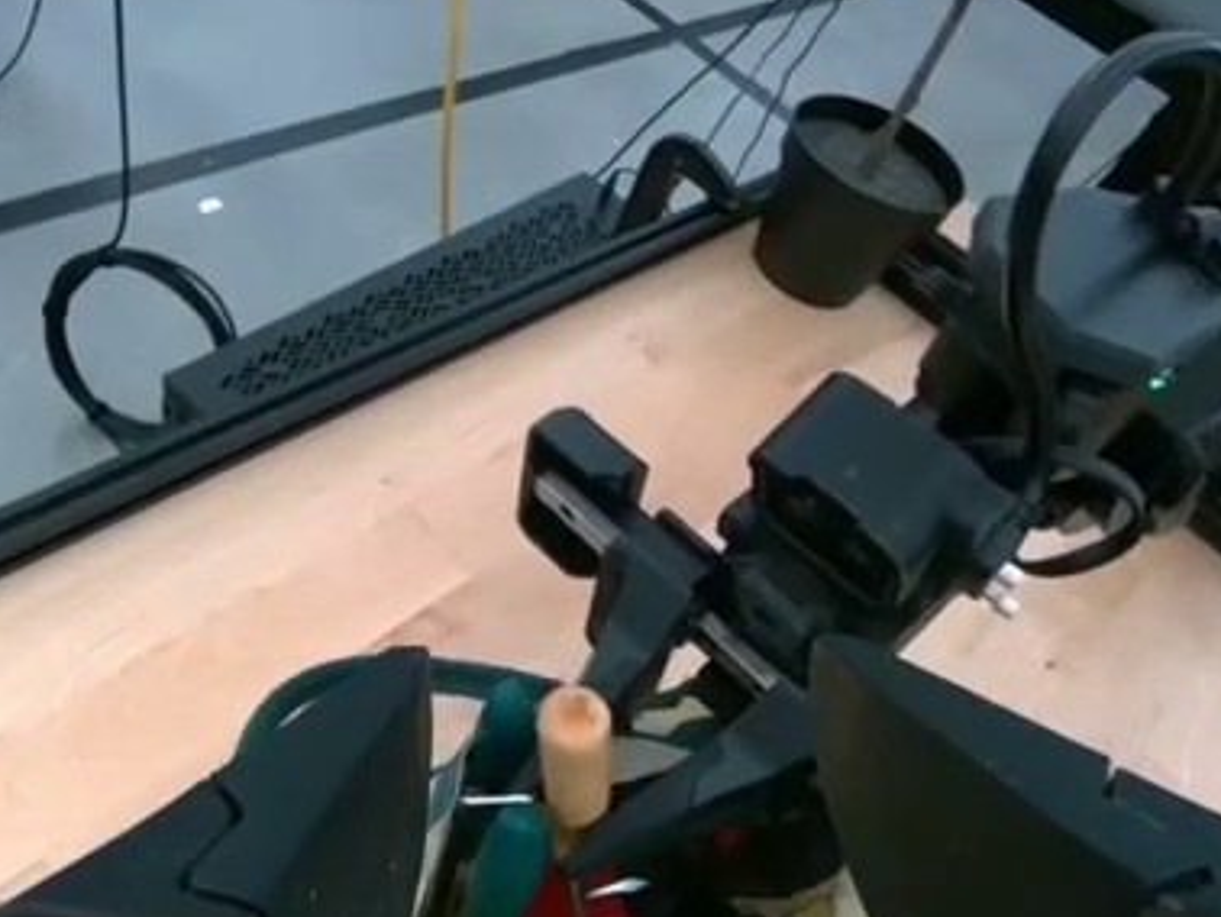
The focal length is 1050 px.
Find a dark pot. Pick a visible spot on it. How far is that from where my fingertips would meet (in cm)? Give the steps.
Where the fingertips would meet: at (612, 678), depth ~ 11.0 cm
Dark pot: at (841, 224), depth ~ 66.0 cm
Ahead = object depth - fingertip depth = 66.0 - 11.0 = 55.0 cm
Right of the fingertips ~ 19.6 cm
Down from the fingertips ~ -19.0 cm
Total distance = sqrt(ahead**2 + right**2 + down**2) = sqrt(55.0**2 + 19.6**2 + (-19.0)**2) = 61.4 cm
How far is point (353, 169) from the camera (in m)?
2.113
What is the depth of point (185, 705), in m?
0.422
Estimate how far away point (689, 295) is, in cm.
68.8
